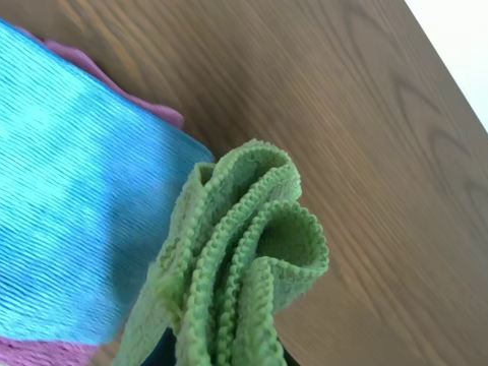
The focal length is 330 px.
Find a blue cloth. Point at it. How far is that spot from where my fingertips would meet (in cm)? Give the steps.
Where the fingertips would meet: pixel (209, 300), depth ≈ 9.5 cm
Blue cloth: pixel (38, 171), depth ≈ 15.7 cm
Forward = object depth - fingertip depth = 15.7 - 9.5 = 6.2 cm
Right of the fingertips ≈ -8.3 cm
Down from the fingertips ≈ -4.0 cm
Distance = √(forward² + right² + down²) = √(6.2² + (-8.3)² + (-4.0)²) = 11.1 cm
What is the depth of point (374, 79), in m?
0.385
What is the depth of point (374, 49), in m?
0.389
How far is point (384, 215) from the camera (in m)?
0.379
